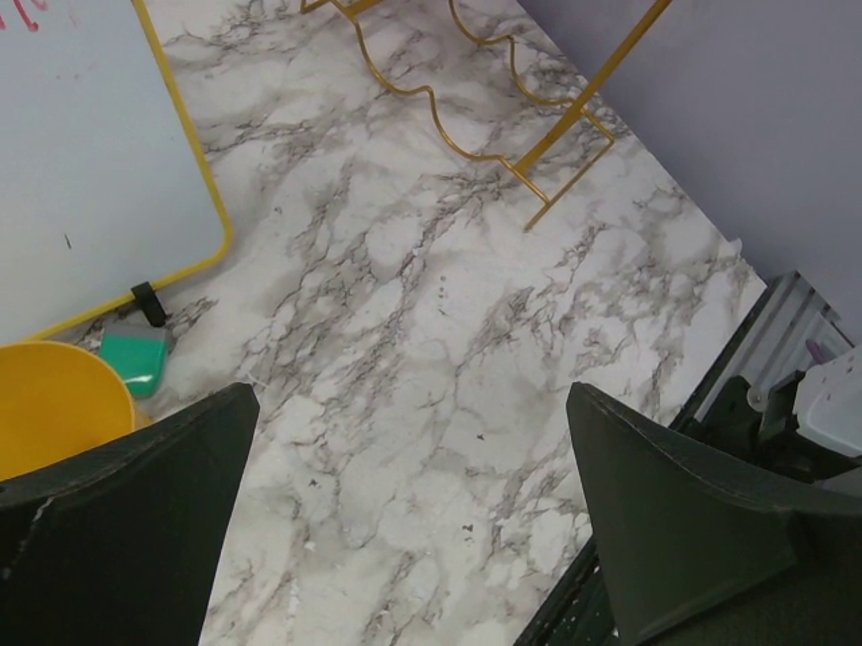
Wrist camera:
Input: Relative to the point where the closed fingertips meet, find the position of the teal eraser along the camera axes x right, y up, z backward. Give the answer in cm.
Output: (-21.2, 0.3, -23.4)
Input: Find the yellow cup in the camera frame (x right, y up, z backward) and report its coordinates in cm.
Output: (-20.7, -4.2, -29.3)
